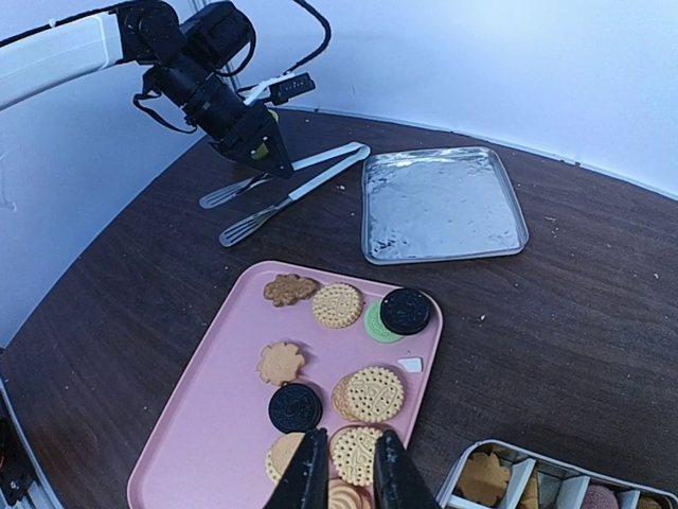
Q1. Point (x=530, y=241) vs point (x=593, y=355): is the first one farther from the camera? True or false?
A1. True

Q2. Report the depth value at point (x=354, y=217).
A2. 43 centimetres

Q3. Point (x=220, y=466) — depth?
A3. 26 centimetres

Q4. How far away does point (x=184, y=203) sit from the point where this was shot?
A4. 52 centimetres

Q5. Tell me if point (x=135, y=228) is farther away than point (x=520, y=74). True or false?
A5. True

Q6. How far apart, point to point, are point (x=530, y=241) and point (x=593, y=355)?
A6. 15 centimetres

